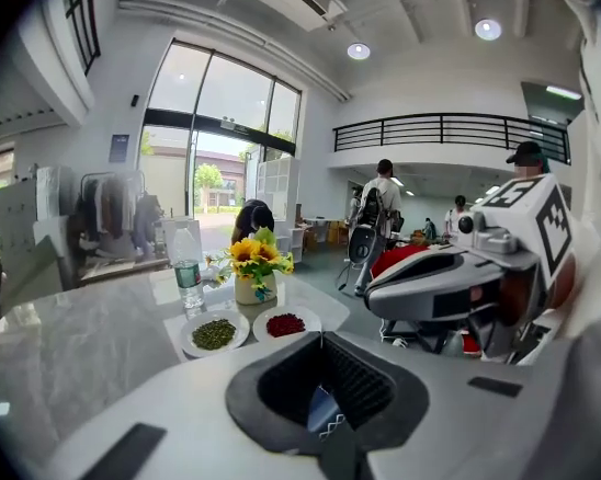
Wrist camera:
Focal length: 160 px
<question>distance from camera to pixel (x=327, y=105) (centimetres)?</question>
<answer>Somewhere near 425.3cm.</answer>
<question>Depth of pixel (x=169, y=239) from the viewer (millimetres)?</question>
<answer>Estimated at 2375mm.</answer>
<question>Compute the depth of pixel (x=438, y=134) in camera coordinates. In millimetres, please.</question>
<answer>Roughly 2625mm from the viewpoint.</answer>
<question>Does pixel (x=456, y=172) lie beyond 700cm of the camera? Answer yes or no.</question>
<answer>No</answer>
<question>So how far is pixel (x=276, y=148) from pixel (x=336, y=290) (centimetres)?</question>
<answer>About 363.3cm apart.</answer>
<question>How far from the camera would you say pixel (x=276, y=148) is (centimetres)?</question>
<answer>It's 385.6cm away.</answer>
